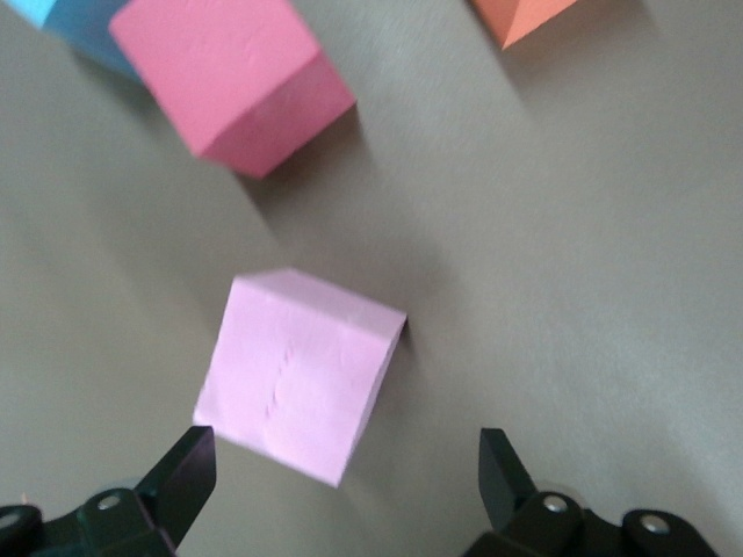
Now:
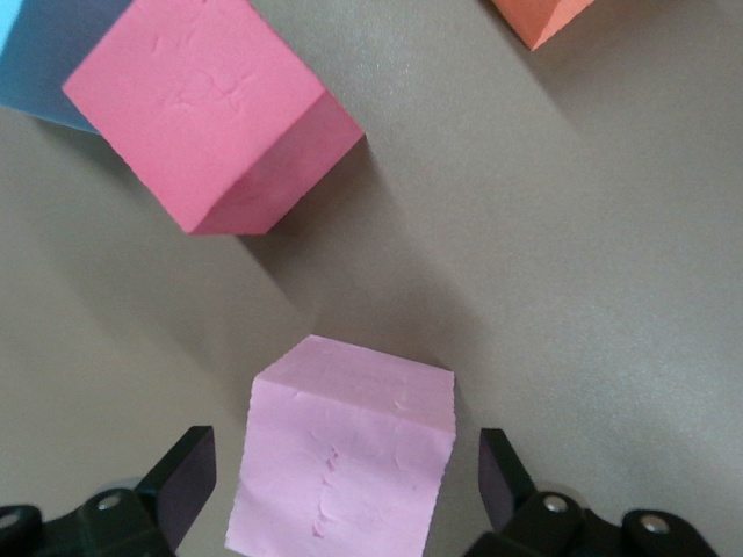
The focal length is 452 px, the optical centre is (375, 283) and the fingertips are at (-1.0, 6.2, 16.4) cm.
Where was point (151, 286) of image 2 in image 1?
[157, 212]
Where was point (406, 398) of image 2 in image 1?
[359, 316]
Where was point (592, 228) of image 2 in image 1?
[538, 204]
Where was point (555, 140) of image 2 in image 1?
[514, 127]
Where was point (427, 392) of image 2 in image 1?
[378, 316]
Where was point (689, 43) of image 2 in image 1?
[632, 56]
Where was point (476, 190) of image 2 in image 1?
[444, 161]
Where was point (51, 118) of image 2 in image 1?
[90, 55]
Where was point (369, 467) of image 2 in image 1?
[319, 362]
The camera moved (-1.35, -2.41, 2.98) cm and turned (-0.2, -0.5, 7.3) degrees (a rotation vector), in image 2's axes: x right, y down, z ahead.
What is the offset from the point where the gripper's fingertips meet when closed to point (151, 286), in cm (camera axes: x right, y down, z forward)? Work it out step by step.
Match in image 1: (157, 212)
Lens distortion: small
Corrected for the turn = (157, 212) rotated by (0.2, 0.5, -7.3) degrees = (154, 239)
Shift in y = 239 - 286 = -47 px
Pixels from centre = 239 - 283 = -44 px
Depth = (focal length * move down - pixels from centre * move ahead) / shift = (452 * (-2.41) - (-44) * 2.98) / (-47) = (-1089.32 - (-131.12)) / (-47) = -958.2 / (-47) = 20.4 cm
Right of the camera = (x - centre x) * depth / focal length = (151 - 375) * 20.4 / 452 = -10.1 cm
Down from the camera = (y - centre y) * depth / focal length = (286 - 283) * 20.4 / 452 = 0.1 cm
Offset = (right, down, depth) - fingertips = (-10.1, 0.1, 20.4) - (-1.0, 6.2, 16.4) = (-9.1, -6.1, 4.0) cm
Between the fingers? no
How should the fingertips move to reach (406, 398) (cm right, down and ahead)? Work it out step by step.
Match in image 1: (359, 316)
Lens distortion: small
Corrected for the turn = (359, 316) rotated by (0.2, 0.5, -7.3) degrees = (367, 316)
Shift in y = 316 - 398 = -82 px
Pixels from centre = 316 - 283 = 33 px
Depth = (focal length * move down - pixels from centre * move ahead) / shift = (452 * (-2.41) - 33 * 2.98) / (-82) = (-1089.32 - 98.34) / (-82) = -1187.66 / (-82) = 14.5 cm
Right of the camera = (x - centre x) * depth / focal length = (406 - 375) * 14.5 / 452 = 1.0 cm
Down from the camera = (y - centre y) * depth / focal length = (398 - 283) * 14.5 / 452 = 3.7 cm
Offset = (right, down, depth) - fingertips = (1.0, 3.7, 14.5) - (-1.0, 6.2, 16.4) = (2.0, -2.5, -1.9) cm
Between the fingers? no
